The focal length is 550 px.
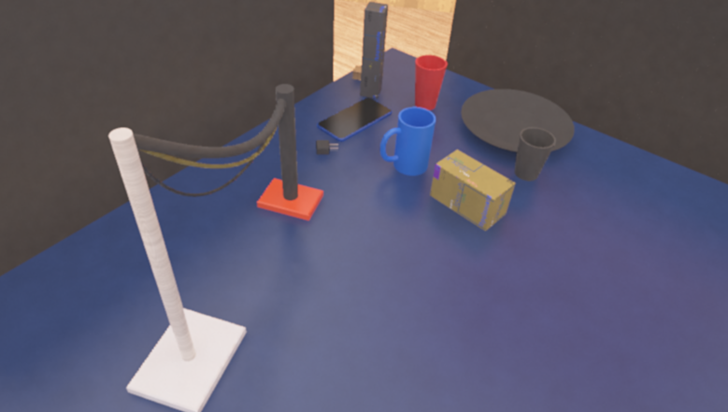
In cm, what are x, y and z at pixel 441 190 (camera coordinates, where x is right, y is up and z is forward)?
(13.7, 2.8, 97.4)

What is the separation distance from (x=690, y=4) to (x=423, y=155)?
0.758 m

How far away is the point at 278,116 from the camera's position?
0.809 metres

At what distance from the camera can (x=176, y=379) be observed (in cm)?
70.1

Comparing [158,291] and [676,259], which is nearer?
[158,291]

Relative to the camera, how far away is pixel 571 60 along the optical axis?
1480mm

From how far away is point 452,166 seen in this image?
950 mm

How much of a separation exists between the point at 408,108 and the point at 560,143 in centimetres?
33.4

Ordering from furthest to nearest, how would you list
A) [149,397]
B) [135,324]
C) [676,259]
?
[676,259]
[135,324]
[149,397]

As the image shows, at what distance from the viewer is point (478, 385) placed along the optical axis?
28.76 inches

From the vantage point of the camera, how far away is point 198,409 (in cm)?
67.6

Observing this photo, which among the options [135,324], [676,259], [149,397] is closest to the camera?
[149,397]

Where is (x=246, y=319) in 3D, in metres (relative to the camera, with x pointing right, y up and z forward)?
(-0.167, -0.162, 0.789)

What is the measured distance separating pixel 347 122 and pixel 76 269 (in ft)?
1.870

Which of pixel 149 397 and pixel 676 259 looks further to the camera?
pixel 676 259

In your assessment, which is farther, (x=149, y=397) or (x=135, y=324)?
(x=135, y=324)

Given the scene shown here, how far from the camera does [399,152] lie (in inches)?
40.30

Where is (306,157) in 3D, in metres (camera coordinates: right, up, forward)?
(-0.111, 0.094, 1.068)

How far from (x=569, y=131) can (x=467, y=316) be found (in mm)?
536

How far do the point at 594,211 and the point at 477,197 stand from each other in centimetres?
24.2

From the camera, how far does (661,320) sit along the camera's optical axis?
0.822 m

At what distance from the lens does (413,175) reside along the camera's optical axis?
1.043 meters

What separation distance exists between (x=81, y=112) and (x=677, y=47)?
131.1 centimetres
